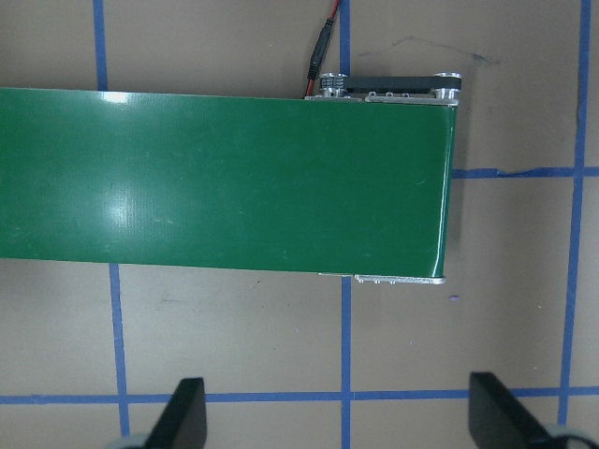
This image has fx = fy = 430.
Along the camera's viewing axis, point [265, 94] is 0.43 m out.
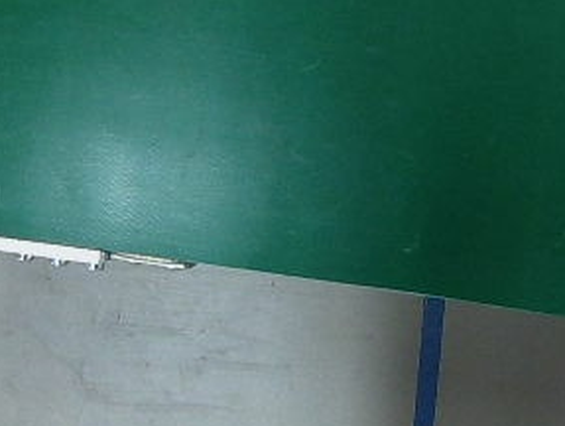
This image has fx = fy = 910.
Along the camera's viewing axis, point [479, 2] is 0.36 m out.
